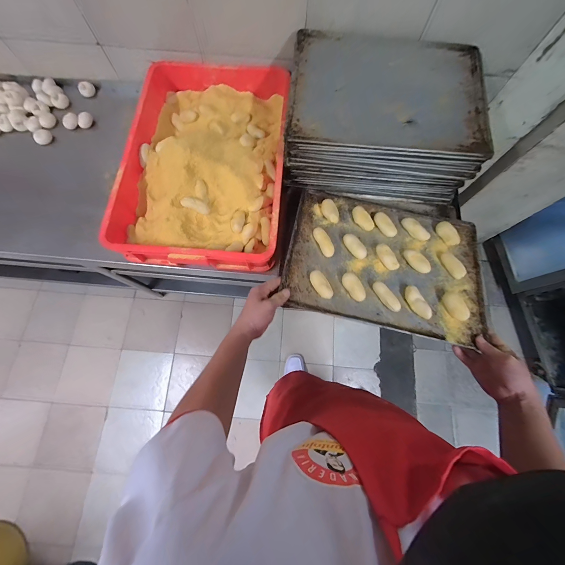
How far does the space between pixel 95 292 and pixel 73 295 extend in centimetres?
14.4

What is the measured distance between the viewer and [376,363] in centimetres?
144.8

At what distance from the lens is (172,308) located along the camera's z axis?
59.37 inches

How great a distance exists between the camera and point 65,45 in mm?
773

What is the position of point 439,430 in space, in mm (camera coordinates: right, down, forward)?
(875, 824, 1393)

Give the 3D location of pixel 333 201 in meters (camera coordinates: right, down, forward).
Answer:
(0.133, -0.213, 0.658)

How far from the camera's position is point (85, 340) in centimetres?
148.0

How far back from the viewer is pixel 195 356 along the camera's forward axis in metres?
1.47

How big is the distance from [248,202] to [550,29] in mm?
872

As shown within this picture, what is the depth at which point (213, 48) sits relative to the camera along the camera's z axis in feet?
2.71

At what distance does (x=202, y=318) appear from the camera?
58.59 inches

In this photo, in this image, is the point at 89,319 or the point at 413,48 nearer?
the point at 413,48

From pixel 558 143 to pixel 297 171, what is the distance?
986 mm

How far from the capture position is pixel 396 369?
1.44 meters

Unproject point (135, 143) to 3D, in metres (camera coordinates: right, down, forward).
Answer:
(-0.404, -0.383, 0.689)

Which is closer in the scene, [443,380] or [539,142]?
[539,142]

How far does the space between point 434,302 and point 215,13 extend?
1.04m

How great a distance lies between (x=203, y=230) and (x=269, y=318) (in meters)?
0.31

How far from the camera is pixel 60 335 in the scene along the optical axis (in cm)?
148.0

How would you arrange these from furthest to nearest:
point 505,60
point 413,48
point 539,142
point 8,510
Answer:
point 8,510
point 539,142
point 505,60
point 413,48

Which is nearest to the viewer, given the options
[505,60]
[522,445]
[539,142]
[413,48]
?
[522,445]

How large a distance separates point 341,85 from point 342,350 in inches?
48.56

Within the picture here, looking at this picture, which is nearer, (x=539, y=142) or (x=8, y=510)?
(x=539, y=142)
